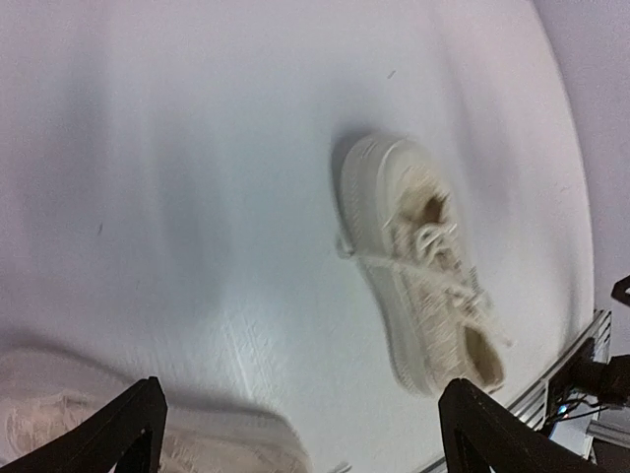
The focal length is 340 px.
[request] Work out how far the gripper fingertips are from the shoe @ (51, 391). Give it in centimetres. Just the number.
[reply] 17.0
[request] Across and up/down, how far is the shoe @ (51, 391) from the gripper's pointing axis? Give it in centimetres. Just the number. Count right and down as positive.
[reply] -15.5, 6.4
